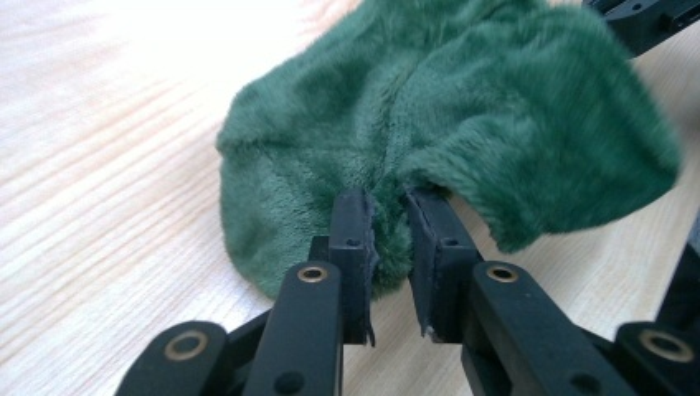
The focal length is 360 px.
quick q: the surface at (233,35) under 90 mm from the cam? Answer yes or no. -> no
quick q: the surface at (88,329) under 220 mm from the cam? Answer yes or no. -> yes
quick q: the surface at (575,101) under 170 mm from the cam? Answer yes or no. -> yes
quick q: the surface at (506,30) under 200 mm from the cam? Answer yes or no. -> yes
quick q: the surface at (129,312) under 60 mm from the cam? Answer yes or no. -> no
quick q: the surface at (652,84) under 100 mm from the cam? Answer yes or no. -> no
